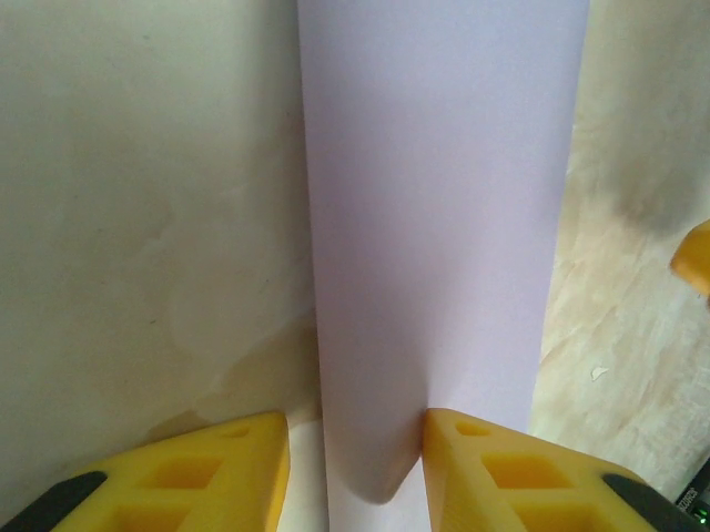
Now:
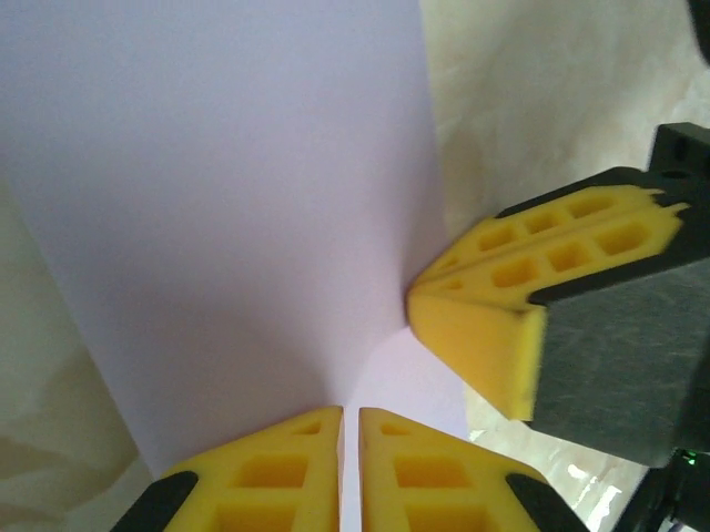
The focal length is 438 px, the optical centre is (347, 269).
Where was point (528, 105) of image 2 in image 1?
[625, 164]
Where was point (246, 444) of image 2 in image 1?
on the gripper
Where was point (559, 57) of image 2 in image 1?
[658, 121]
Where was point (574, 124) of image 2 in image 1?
[658, 184]
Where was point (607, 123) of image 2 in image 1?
[685, 185]
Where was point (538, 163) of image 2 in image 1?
[623, 217]
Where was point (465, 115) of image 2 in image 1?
[574, 169]
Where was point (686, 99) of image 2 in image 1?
out of view
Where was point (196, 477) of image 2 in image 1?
on the gripper
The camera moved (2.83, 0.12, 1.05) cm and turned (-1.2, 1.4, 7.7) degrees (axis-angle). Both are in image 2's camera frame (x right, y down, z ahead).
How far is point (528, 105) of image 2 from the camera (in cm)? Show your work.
Same point in image 1: (625, 164)
Lens distortion: small
With the camera's turn undone = (625, 164) rotated by (1.2, -1.4, -7.7) degrees = (595, 121)
Disparity in x = 595 - 528 = 67 px
Pixels from centre = 595 - 347 = 248 px
Depth = (focal length · move right - pixels from centre · move ahead) / disparity = (438 · 2.83 - 248 · 1.05) / 67 = (1239.54 - 260.4) / 67 = 979.14 / 67 = 14.6 cm
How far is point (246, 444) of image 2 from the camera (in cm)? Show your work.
Same point in image 1: it moves with the camera, so can't triangulate
Depth ≈ 7.4 cm
